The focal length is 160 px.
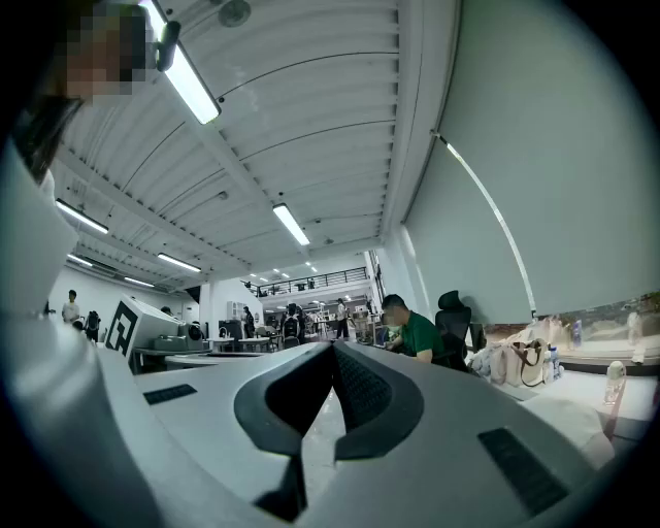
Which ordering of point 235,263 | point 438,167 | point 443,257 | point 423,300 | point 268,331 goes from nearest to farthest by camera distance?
point 438,167 < point 443,257 < point 423,300 < point 235,263 < point 268,331

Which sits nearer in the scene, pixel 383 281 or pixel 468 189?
pixel 468 189

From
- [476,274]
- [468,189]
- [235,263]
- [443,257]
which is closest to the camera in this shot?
[468,189]

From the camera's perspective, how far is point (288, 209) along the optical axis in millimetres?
2016

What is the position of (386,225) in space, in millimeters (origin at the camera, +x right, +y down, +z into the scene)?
(1108, -852, 3090)

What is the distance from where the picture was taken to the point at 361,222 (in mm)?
3227

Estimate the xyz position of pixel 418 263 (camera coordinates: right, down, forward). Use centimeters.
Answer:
(146.4, -4.6, 248.1)

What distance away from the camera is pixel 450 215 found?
138.1cm

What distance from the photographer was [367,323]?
165.61 inches

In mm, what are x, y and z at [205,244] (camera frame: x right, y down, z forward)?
(-2838, -475, 2888)

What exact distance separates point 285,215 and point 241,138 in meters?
1.11

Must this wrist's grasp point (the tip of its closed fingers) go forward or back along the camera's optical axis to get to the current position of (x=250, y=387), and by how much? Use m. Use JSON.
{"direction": "back", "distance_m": 0.054}

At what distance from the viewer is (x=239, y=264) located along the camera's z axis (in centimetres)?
390.2

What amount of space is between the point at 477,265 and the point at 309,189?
2289mm

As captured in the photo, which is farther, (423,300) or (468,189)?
(423,300)

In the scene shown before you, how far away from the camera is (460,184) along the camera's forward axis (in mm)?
1092

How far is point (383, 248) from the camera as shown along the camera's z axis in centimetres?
386.0

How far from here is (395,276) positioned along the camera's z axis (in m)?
3.28

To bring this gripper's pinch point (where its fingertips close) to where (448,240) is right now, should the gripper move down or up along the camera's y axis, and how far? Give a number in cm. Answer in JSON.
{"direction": "up", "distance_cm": 34.2}

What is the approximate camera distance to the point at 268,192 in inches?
82.25

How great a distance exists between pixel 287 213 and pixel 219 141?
4.001 ft

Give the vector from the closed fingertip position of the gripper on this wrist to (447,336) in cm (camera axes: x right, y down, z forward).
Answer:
(114.1, 64.9, 116.0)

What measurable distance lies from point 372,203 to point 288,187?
1507 millimetres

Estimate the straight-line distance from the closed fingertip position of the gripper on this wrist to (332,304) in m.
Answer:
4.06

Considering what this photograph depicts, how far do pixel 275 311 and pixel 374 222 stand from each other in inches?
142.22

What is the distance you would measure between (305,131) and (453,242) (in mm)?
2001

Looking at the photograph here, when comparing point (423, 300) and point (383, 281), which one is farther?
point (383, 281)
